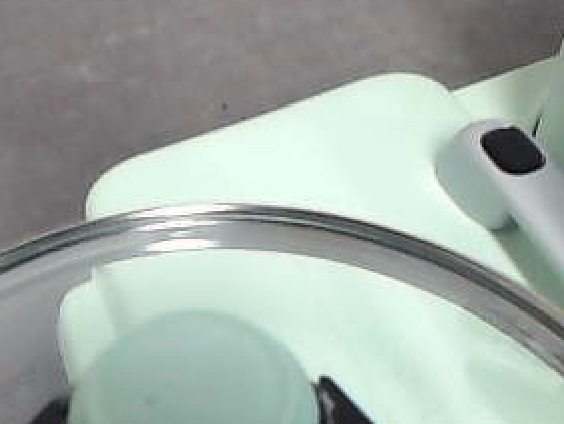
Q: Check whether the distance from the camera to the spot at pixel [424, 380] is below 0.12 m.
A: no
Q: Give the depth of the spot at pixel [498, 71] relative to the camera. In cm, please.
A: 52.3 cm
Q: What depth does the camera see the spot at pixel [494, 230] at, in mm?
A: 344 mm
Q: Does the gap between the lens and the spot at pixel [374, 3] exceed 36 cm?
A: yes
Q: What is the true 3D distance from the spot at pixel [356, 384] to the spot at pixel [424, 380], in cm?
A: 1.2 cm
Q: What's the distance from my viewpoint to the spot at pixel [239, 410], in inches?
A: 4.1 in
